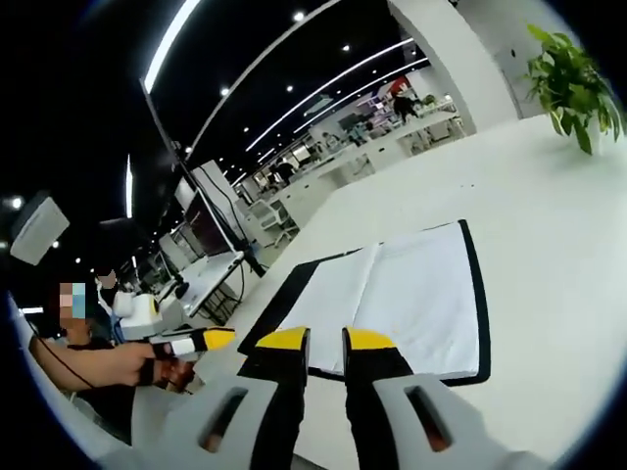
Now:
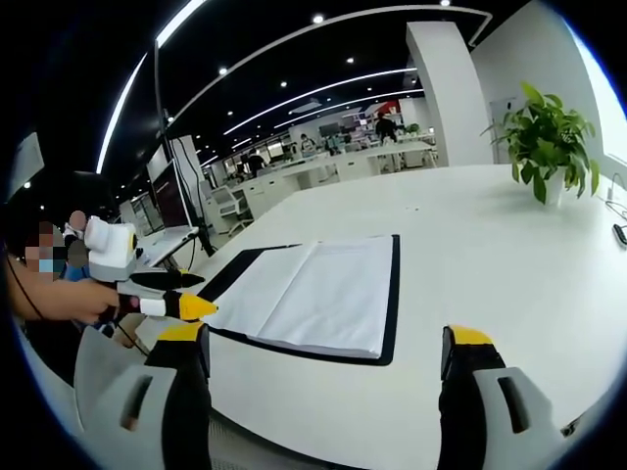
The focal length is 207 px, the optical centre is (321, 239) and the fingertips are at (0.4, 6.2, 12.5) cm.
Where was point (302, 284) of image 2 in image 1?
[375, 298]
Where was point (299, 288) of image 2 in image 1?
[372, 303]
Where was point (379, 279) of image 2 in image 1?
[460, 278]
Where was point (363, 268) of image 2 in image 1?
[440, 267]
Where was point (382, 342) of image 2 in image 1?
[478, 354]
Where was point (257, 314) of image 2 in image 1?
[330, 342]
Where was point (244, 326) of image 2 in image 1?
[316, 358]
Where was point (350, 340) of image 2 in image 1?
[446, 361]
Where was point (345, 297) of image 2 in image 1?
[429, 307]
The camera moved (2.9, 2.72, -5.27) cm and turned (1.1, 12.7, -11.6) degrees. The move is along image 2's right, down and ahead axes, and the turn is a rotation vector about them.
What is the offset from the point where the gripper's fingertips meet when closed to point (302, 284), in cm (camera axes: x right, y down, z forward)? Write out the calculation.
Same point in image 1: (375, 298)
Lens distortion: too large to triangulate
Depth by eye: about 38.4 cm
Right of the camera: about -3.7 cm
Down from the camera: about 8.5 cm
Offset = (right, down, depth) - fingertips = (-3.7, 8.5, 38.4) - (0.4, 6.2, 12.5) = (-4.1, 2.3, 25.9) cm
Between the fingers? no
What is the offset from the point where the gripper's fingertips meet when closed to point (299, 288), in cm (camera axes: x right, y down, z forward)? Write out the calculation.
Same point in image 1: (372, 303)
Lens distortion: too large to triangulate
Depth by eye: about 37.5 cm
Right of the camera: about -4.2 cm
Down from the camera: about 9.0 cm
Offset = (right, down, depth) - fingertips = (-4.2, 9.0, 37.5) - (0.4, 6.2, 12.5) = (-4.6, 2.8, 25.0) cm
Between the fingers? no
